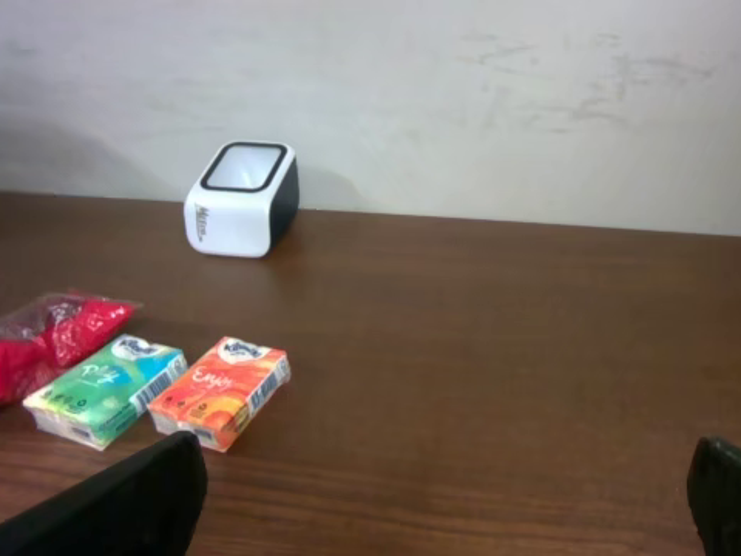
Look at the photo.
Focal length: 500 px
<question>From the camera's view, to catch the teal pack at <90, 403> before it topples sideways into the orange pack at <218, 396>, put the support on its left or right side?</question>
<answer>right</answer>
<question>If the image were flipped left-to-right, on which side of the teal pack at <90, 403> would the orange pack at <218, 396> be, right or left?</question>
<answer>left</answer>
